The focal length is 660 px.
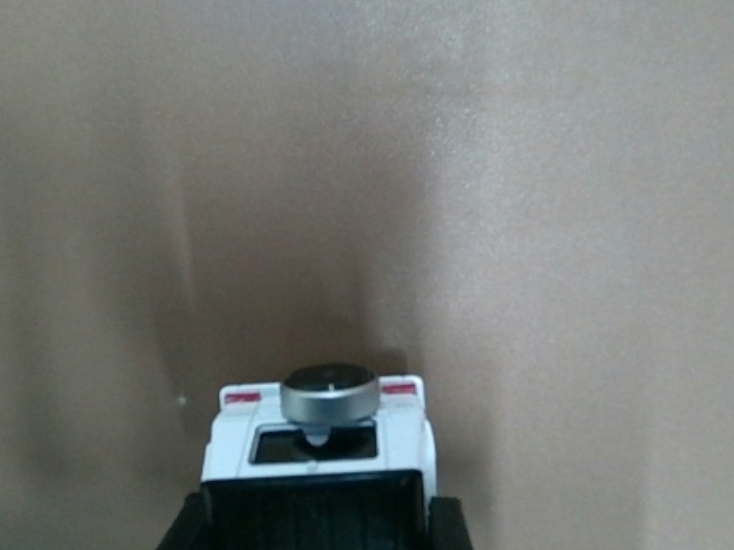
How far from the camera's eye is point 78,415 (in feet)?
0.559

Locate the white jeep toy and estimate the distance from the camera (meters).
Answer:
(318, 469), 0.135 meters

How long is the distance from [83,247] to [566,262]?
12.2cm

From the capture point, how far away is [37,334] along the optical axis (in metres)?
0.166

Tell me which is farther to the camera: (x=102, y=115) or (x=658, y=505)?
(x=658, y=505)

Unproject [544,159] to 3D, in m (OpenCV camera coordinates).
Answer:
(0.044, -0.029, 0.163)

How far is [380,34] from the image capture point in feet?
0.512

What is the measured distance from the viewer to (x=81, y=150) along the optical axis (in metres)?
0.158

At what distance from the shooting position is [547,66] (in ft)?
0.521

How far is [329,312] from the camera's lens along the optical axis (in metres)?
0.168

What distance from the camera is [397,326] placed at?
0.169m

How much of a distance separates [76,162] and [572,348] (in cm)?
13.4

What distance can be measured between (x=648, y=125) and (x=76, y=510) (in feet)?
0.592

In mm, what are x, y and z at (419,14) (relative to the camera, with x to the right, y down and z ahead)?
(12, -61, 156)

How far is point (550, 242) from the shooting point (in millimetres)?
166

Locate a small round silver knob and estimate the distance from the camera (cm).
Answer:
[328,392], 14.3 cm

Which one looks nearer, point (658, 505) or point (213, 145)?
point (213, 145)

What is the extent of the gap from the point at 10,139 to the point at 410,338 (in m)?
0.109
